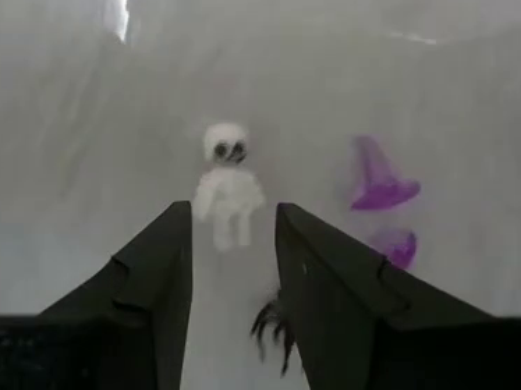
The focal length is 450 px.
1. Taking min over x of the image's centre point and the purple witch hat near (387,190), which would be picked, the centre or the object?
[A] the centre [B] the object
[A]
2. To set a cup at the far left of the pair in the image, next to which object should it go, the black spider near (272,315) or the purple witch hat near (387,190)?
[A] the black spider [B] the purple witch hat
[A]
